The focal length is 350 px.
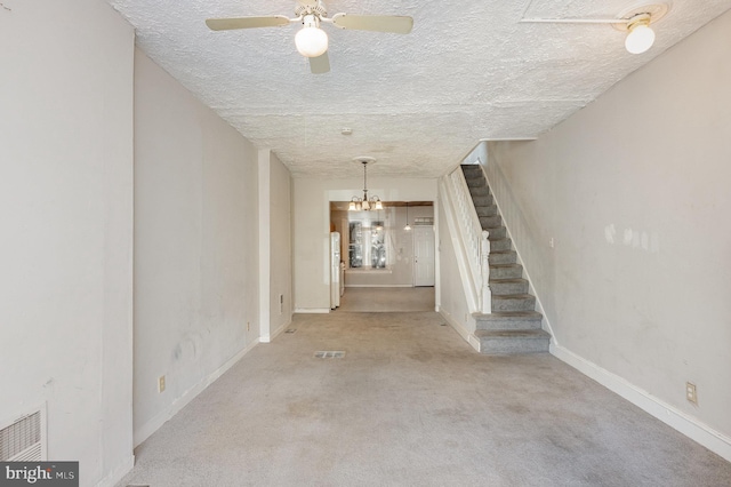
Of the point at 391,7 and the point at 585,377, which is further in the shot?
the point at 585,377

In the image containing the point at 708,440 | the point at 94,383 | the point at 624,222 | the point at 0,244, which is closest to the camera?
the point at 0,244

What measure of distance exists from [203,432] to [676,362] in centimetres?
346

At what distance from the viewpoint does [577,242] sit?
372cm

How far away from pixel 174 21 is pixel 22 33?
2.75 ft

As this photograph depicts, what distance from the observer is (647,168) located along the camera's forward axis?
2.77 metres

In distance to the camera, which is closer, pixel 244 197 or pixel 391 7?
pixel 391 7

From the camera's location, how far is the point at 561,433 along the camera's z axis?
96.9 inches

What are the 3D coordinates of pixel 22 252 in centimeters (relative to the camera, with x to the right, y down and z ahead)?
(-145, 4, 147)

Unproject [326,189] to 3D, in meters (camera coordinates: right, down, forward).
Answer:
(-0.81, -1.11, 7.14)

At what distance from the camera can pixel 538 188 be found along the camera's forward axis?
4559mm

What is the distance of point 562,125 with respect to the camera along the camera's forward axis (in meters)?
3.92

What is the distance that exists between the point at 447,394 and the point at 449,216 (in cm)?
366

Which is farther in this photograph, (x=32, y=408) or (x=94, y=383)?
(x=94, y=383)

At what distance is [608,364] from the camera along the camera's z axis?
10.7ft

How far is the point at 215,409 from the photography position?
2.86 m

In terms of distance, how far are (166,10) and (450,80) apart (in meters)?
2.09

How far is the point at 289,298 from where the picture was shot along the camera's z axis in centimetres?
625

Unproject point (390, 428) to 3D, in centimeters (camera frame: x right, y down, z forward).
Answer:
(18, 136, 256)

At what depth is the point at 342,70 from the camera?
2723 mm

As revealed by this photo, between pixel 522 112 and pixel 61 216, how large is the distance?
12.7 feet

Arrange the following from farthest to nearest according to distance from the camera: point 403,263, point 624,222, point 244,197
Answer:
point 403,263
point 244,197
point 624,222

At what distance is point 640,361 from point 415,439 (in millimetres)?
2011
